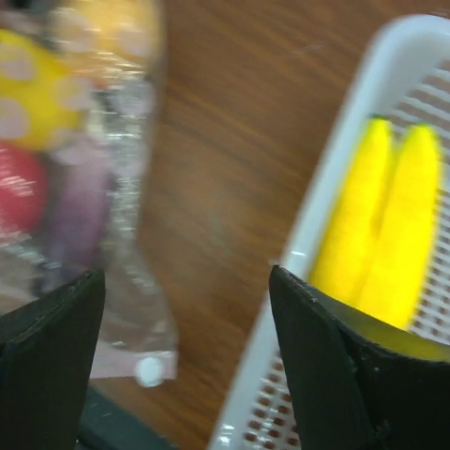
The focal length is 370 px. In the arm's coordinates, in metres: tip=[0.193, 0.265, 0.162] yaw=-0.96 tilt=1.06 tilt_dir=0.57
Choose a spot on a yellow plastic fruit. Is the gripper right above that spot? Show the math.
Yellow plastic fruit: pixel (389, 297)
Spot straight below the gripper: (175, 287)
Offset right in the picture ~ 0.137 m
Offset up in the picture ~ -0.009 m
Picture right, in the arm's axes = (cos(yaw), sin(yaw)) = (cos(-0.96), sin(-0.96)) = (0.574, -0.819)
Picture up, in the arm's axes = (-sin(yaw), cos(yaw)) = (0.819, 0.574)
Move = offset right * picture right + offset up * picture up = 0.137 * (0.574, -0.819) + (-0.009) * (0.819, 0.574) = (0.071, -0.117) m
New position = tip + move = (0.193, 0.265) + (0.071, -0.117) = (0.264, 0.148) m
Length of the move = sqrt(0.071**2 + (-0.117)**2) = 0.137 m
Lined up (within 0.02 m)? 0.137 >= 0.02, so no
